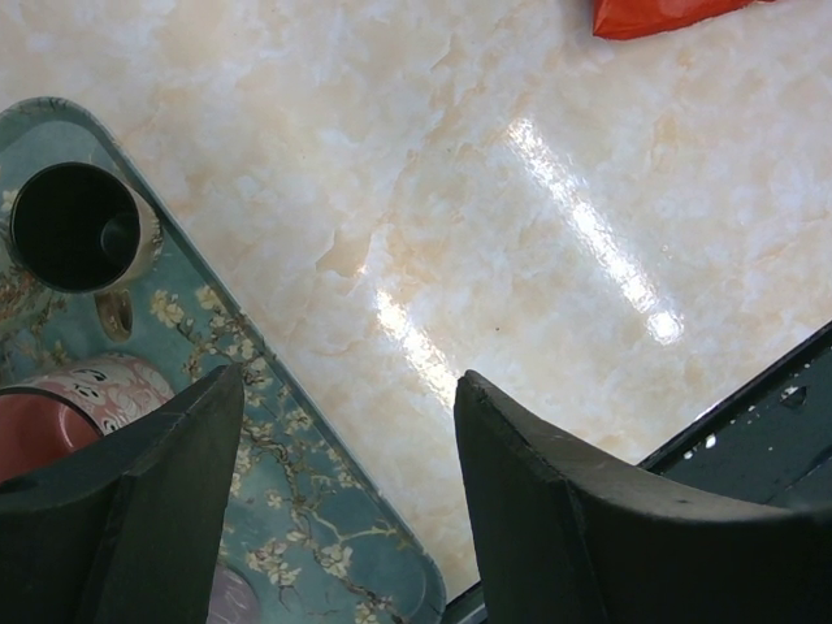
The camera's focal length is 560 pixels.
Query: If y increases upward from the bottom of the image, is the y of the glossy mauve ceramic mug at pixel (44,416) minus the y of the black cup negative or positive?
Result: negative
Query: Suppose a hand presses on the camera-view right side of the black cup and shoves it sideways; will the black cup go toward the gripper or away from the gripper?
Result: away from the gripper
